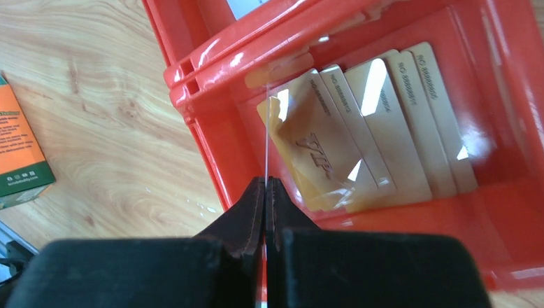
<question>Say which is nearer to the lens: the spot at (461,26) or the spot at (185,141).</question>
<answer>The spot at (461,26)</answer>
<question>The spot at (1,258) and the spot at (245,5): which of them is farther from the lens?</question>
<answer>The spot at (1,258)</answer>
<question>Determine whether the spot at (66,103) is positioned farther from the camera than the spot at (457,170).</question>
<answer>Yes</answer>
